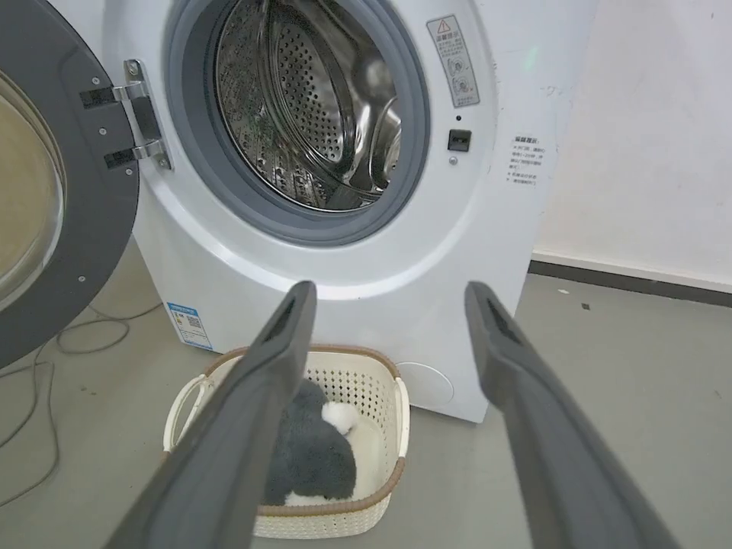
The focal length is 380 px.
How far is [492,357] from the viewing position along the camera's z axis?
84mm

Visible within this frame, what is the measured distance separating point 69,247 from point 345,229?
0.34 m

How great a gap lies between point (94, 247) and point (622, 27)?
37.36 inches

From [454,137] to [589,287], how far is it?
769 millimetres

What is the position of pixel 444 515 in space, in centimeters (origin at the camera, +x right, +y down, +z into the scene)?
(11.4, 35.1, 53.5)

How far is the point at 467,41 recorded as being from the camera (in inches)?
13.12

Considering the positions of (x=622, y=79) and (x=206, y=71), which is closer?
(x=206, y=71)

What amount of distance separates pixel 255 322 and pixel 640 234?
87.9 cm

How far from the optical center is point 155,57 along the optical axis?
457 millimetres

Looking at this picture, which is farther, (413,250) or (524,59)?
(413,250)

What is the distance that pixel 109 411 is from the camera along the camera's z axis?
698 mm

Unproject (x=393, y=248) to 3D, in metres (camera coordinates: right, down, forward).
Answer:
(0.036, -0.034, 0.495)

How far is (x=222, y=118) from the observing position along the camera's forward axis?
1.765 feet

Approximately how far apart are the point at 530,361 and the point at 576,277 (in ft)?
3.35

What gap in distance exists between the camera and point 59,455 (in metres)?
0.63

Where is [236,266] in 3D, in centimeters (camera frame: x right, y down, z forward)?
(-20.1, -1.3, 59.4)

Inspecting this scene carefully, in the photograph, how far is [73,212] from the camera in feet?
1.50

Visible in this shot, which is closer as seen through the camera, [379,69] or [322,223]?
[322,223]

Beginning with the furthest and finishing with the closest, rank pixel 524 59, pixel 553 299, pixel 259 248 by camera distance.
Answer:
pixel 553 299 → pixel 259 248 → pixel 524 59

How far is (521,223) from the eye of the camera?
395mm

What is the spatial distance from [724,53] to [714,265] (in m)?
0.47

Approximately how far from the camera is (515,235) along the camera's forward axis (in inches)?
16.00

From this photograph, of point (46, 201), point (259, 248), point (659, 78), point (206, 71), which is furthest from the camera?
point (659, 78)
